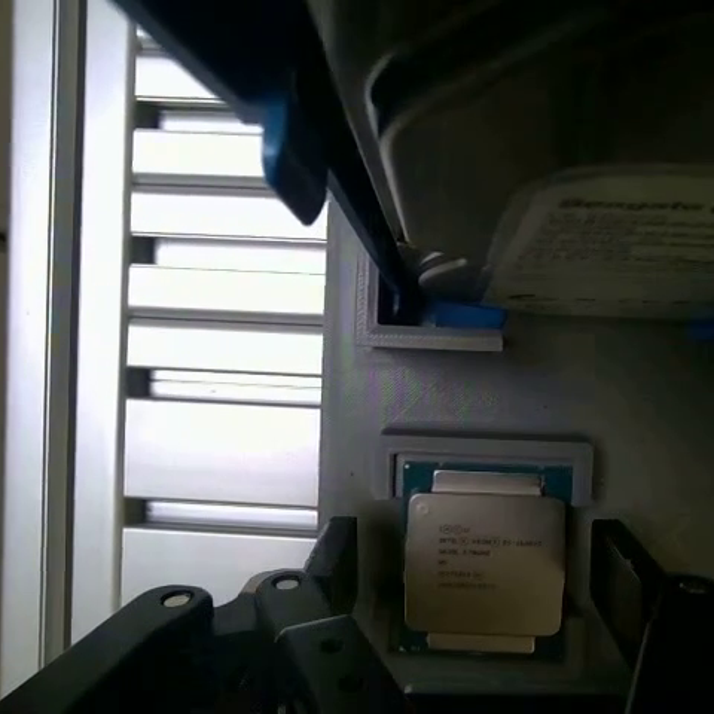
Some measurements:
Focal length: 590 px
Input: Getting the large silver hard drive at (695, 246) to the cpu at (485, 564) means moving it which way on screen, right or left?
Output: left
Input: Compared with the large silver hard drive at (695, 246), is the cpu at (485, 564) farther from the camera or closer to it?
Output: farther
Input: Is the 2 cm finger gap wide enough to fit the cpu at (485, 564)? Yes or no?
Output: no
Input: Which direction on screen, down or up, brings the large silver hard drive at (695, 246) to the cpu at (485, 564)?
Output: down
